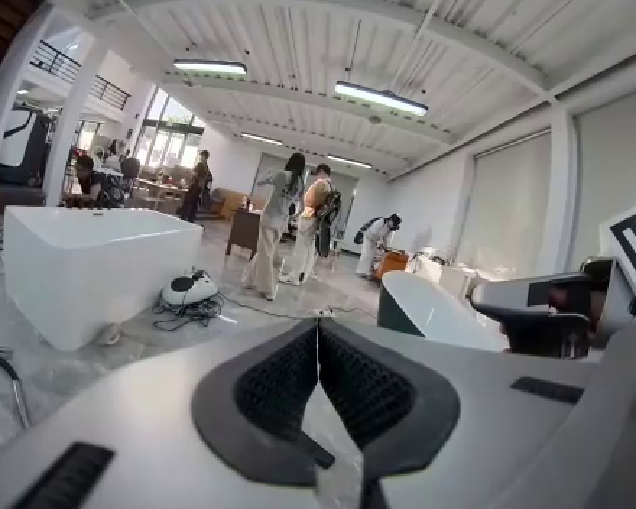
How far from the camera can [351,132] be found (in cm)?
420.0

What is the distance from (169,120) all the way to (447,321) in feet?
21.17

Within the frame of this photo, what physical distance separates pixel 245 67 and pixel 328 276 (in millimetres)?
3496

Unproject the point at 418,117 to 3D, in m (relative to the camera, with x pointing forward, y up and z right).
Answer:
(2.884, 2.140, 1.650)

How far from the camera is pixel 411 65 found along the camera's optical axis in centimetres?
180.6

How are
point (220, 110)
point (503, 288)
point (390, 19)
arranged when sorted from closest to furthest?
point (503, 288) < point (390, 19) < point (220, 110)

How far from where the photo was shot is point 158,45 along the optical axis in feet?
6.39

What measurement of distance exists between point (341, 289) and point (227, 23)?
3.90m

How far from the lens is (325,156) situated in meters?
4.93

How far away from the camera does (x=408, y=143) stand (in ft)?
12.98

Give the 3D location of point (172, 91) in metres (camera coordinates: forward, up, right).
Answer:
(3.246, 3.285, -3.101)

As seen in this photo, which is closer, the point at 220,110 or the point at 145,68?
the point at 145,68

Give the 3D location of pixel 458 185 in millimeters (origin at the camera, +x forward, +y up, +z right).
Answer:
(3052, 1033, 2293)

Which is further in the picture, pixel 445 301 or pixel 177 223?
pixel 177 223

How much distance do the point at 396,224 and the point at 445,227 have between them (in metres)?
0.89

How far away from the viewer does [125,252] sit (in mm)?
1033

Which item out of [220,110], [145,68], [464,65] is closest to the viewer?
[464,65]

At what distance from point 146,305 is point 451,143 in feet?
14.74

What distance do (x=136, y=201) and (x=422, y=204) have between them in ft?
19.40

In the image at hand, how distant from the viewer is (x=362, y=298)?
314.7 centimetres

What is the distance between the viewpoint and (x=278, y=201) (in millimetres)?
2149

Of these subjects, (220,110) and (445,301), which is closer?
(445,301)

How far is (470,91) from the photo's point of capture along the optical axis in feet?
6.17
